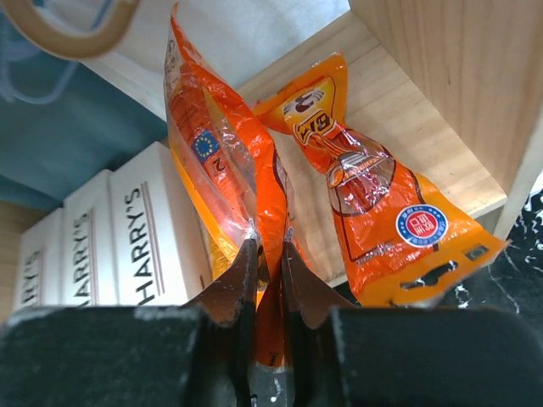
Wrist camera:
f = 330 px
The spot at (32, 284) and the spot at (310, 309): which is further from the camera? The spot at (32, 284).
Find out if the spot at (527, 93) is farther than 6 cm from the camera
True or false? True.
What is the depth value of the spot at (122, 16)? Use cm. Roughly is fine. ~23 cm.
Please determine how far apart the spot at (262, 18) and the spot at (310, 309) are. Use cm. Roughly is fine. ~35 cm.
